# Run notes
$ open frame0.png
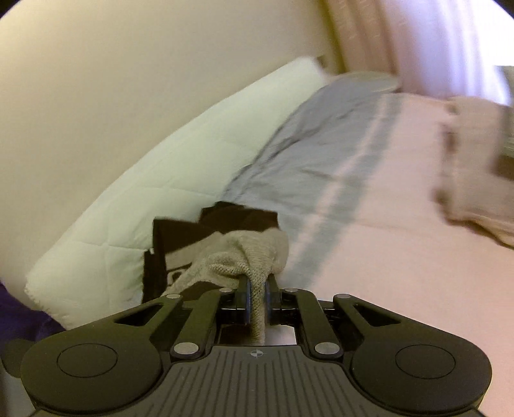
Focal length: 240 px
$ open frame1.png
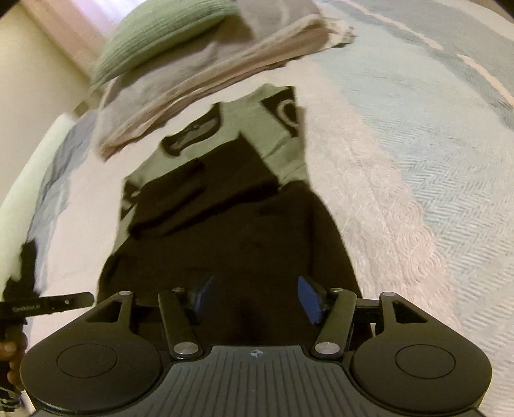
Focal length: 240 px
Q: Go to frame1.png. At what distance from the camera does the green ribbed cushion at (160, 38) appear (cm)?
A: 39.1 centimeters
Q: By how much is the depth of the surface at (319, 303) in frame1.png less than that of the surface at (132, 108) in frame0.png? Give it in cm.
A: 53.5 centimeters
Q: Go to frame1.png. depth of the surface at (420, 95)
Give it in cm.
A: 22.2 centimeters
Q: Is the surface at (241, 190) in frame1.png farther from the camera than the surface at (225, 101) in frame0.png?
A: no
